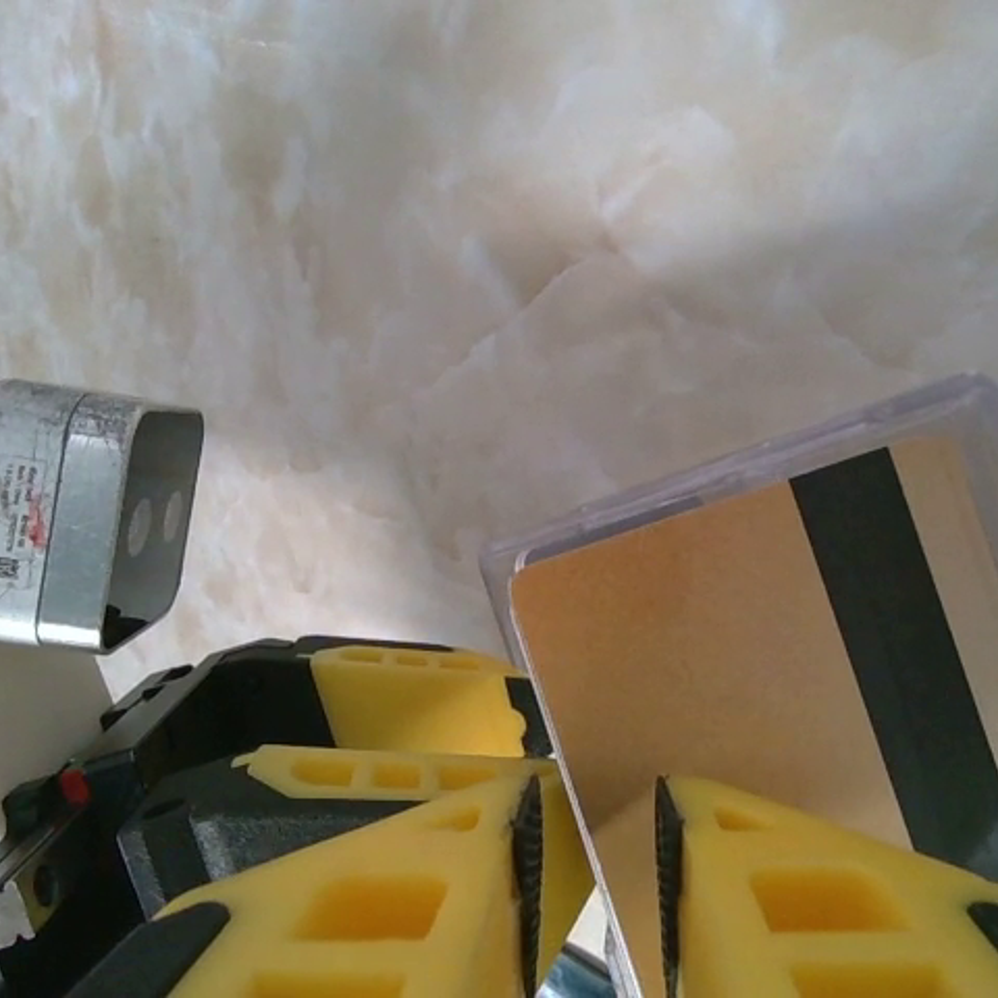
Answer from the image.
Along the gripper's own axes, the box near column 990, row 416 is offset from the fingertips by 2.5 in to the right, 1.1 in up and 2.3 in forward.
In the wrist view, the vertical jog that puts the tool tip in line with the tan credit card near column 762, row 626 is 0.8 in up.
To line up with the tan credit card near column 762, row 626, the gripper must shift right.
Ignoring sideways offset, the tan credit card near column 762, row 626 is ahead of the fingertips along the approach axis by 0.3 in.
